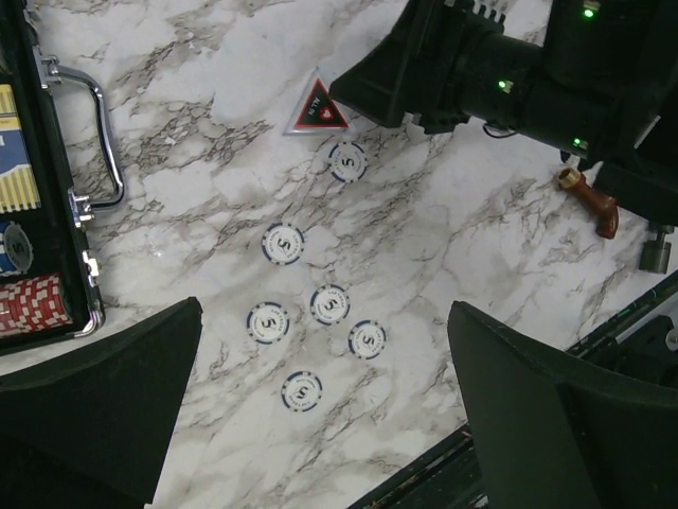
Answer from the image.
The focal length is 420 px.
(1) Tell me how far into the scene the yellow-blue card box at [13, 159] sits, measured from the camera. (Unit: millimetres) Answer in a sentence.
Solution: I'd estimate 301 millimeters.
(2) Compute the depth of the dark red triangle at [317, 107] in camera coordinates. (Unit: millimetres) Tell me briefly.
Solution: Somewhere near 390 millimeters.
(3) Camera-to-spot at pixel [156, 335] range? (Unit: millimetres) Tell me briefly.
Solution: Roughly 115 millimeters from the viewpoint.
(4) How much farther away does the spot at pixel [610, 285] sit than the spot at pixel [288, 176]? (Unit: millimetres) Tell me briefly.
Solution: Just about 132 millimeters.
(5) Distance of the spot at pixel [426, 170] from the lens? (Unit: millimetres) Tell me briefly.
Solution: About 438 millimeters.
(6) The spot at pixel [551, 230] — depth? (Unit: millimetres) Tell me briefly.
Solution: Around 492 millimeters.
